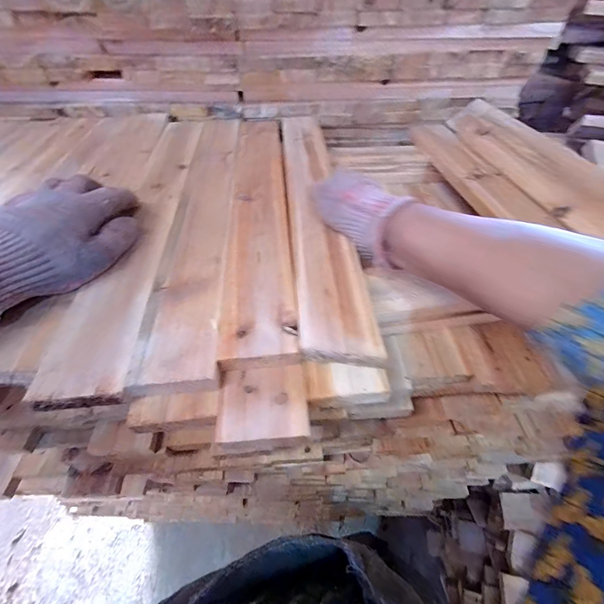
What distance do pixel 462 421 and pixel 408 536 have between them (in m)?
1.176

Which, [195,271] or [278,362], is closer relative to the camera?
[278,362]

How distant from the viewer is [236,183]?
15.04 inches

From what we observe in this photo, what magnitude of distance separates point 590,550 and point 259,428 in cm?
16.5

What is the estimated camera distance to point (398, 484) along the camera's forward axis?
0.590 meters

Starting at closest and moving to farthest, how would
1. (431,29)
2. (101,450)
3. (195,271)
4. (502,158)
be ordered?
(195,271)
(101,450)
(502,158)
(431,29)

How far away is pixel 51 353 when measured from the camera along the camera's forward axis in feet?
0.723

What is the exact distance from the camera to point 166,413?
0.210 m

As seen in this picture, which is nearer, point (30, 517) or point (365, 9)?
point (365, 9)

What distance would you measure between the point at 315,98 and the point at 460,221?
0.440 metres

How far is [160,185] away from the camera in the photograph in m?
0.381

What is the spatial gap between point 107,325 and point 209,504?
0.755m

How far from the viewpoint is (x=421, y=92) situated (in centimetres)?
53.2

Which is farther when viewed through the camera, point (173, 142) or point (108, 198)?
point (173, 142)

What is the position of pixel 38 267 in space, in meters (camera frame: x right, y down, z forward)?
(-0.201, -0.026, 0.232)

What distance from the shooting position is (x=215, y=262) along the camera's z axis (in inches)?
11.20

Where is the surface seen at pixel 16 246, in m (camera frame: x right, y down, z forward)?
(-0.214, -0.042, 0.229)

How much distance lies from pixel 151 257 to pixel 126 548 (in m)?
1.465

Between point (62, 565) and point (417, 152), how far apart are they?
1.822 meters

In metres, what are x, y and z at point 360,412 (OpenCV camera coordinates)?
(0.053, 0.100, 0.277)

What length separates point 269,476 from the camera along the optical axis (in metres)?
0.541

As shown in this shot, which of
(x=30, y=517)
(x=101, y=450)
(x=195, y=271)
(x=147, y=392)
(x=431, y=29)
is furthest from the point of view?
(x=30, y=517)

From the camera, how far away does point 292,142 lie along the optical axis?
18.32 inches
